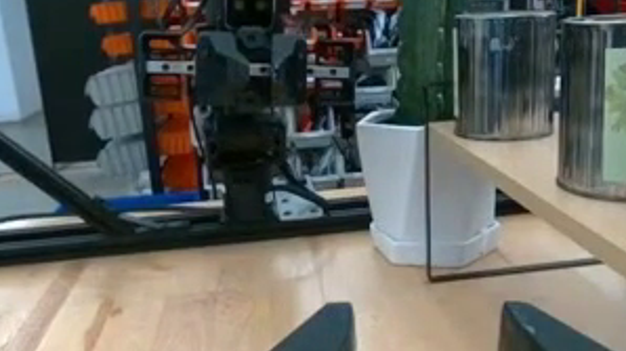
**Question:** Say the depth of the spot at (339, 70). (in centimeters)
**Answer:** 234.3 centimeters

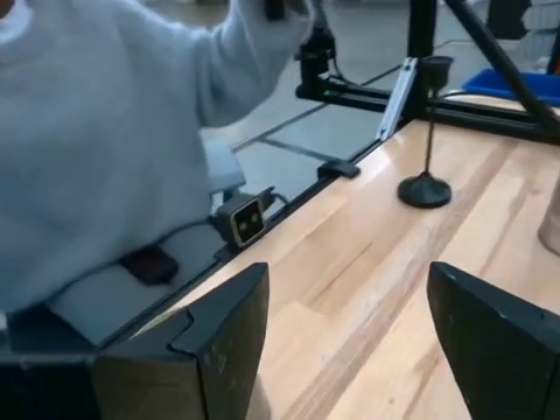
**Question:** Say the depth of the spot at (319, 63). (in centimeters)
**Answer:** 78.3 centimeters

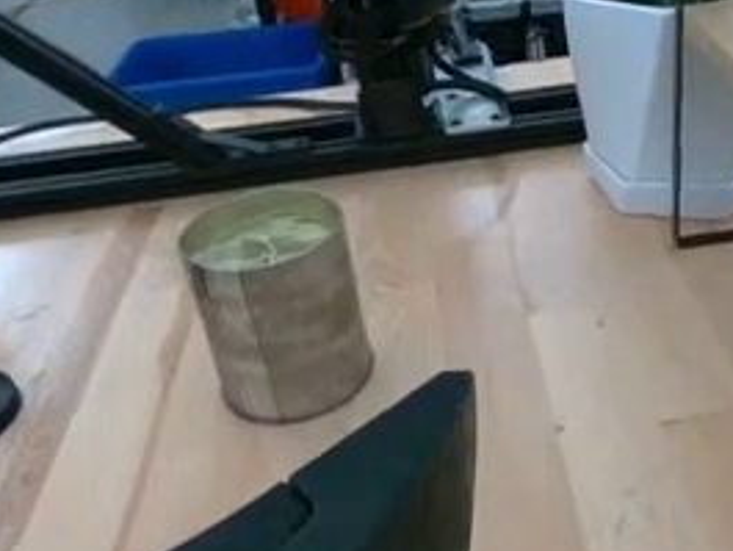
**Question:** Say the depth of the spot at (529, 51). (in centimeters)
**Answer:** 221.0 centimeters

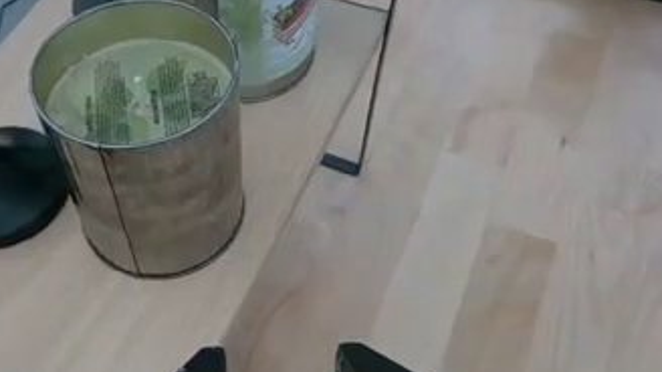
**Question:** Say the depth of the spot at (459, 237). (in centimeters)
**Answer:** 49.0 centimeters

